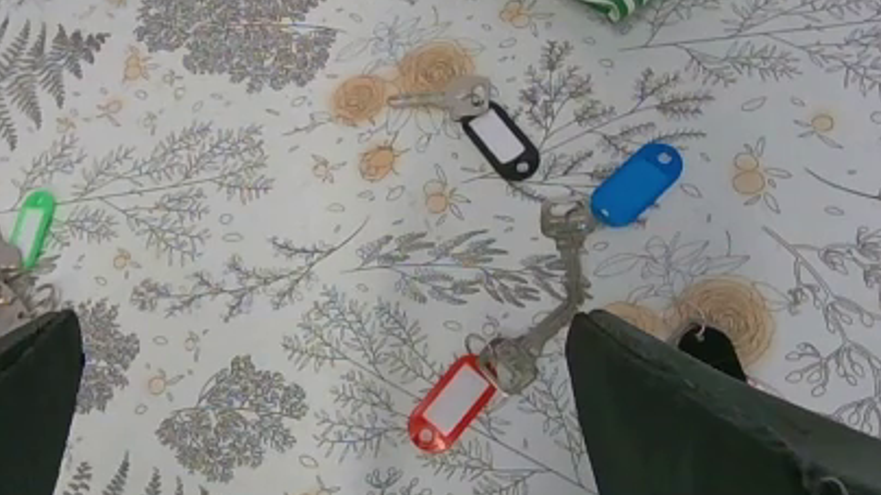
Would sliding the blue tag at (650,171) a little rightward in the image bring it nearer to the green tag at (40,208)?
(a) no
(b) yes
(a)
If the green tag at (40,208) were pulled directly toward the blue tag at (650,171), would it move to the right or left in the image?
(a) right
(b) left
(a)
